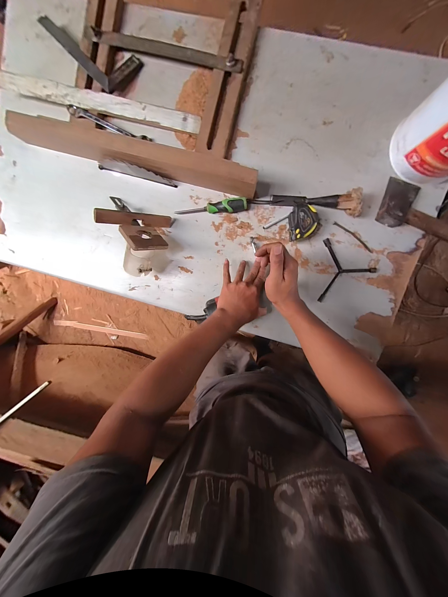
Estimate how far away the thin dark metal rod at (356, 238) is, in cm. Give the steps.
Endpoints: (333, 221), (372, 251)
Physical size ≈ 12.4 cm
Apparent size = √((372 - 333)² + (251 - 221)²) = 49 px
Focal length ≈ 190 px
Distance from the camera = focal length × physical size / apparent size = 190 × 12.4 / 49 = 48.1 cm
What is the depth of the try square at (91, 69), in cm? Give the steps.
Endpoints: (37, 20), (143, 67)
Physical size ≈ 28.8 cm
Apparent size = √((143 - 37)² + (67 - 20)²) = 116 px
Distance from the camera = focal length × physical size / apparent size = 190 × 28.8 / 116 = 47.2 cm
